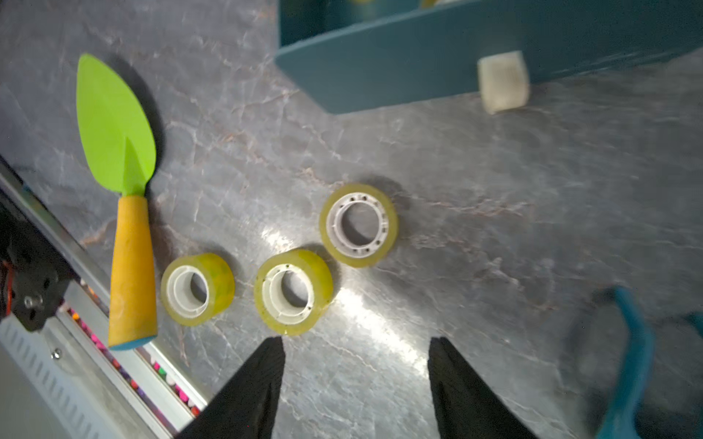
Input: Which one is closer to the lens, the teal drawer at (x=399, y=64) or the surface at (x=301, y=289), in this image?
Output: The closer one is the teal drawer at (x=399, y=64).
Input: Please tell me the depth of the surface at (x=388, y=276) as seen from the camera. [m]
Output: Roughly 0.154 meters from the viewpoint.
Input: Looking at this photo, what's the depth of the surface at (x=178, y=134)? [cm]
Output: That's 19.0 centimeters.
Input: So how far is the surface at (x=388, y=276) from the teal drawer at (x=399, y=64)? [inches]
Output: Straight line: 4.2 inches.
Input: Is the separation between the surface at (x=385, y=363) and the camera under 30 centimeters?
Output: Yep.
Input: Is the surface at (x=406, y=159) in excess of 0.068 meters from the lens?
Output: Yep.
